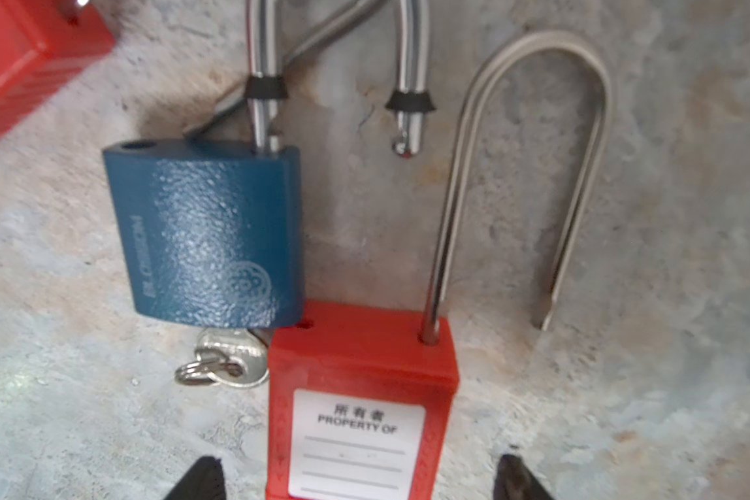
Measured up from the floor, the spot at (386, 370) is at 2 centimeters.
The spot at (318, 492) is 2 centimeters above the floor.
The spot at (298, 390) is 2 centimeters above the floor.
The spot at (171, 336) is 0 centimeters above the floor.
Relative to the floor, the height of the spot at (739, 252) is 0 centimeters.
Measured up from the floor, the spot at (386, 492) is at 2 centimeters.
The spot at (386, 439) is 2 centimeters above the floor.
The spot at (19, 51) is 2 centimeters above the floor.
